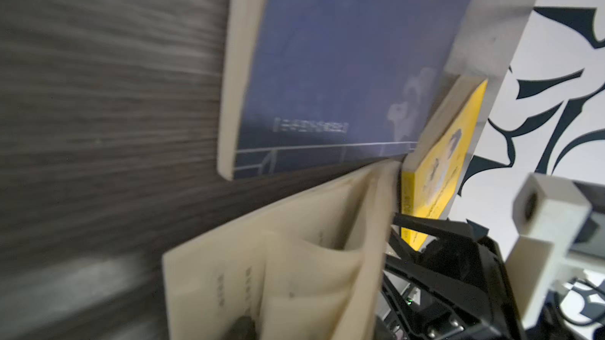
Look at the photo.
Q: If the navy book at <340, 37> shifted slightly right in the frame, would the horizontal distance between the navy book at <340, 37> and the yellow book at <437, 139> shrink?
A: yes
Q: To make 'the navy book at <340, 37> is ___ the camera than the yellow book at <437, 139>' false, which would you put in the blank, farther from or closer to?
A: farther from
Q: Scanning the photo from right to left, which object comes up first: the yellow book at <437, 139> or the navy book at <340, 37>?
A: the yellow book
